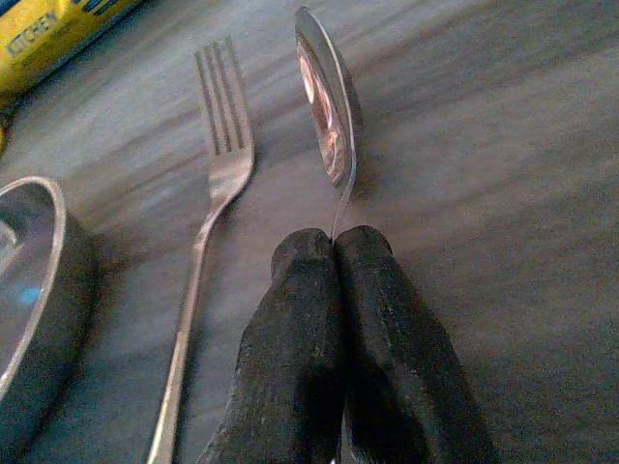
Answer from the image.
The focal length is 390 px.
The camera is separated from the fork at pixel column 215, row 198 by 5.6 in.
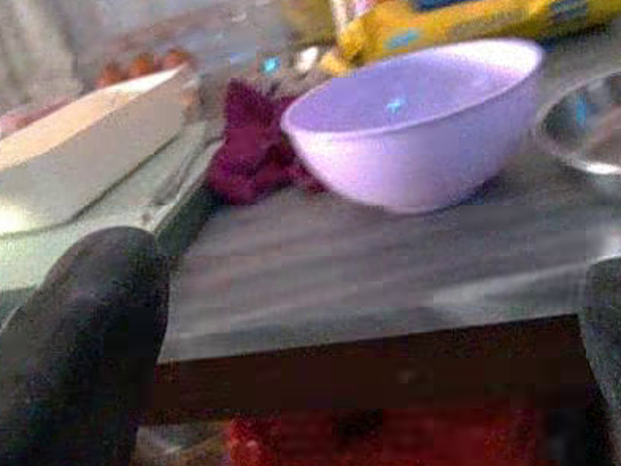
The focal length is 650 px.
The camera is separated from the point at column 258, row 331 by 11.5 in.
